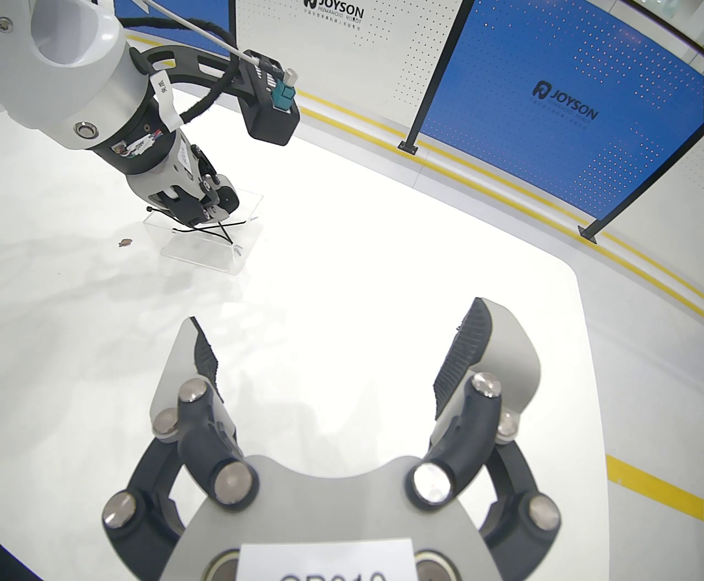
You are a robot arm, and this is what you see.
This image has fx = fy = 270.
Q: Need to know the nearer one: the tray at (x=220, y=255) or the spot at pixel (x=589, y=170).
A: the tray at (x=220, y=255)
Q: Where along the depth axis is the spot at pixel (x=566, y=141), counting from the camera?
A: about 145.3 cm
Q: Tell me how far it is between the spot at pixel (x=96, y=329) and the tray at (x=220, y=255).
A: about 12.5 cm
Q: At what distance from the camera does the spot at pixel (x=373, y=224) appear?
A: about 38.9 cm
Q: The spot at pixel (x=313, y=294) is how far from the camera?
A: about 29.4 cm
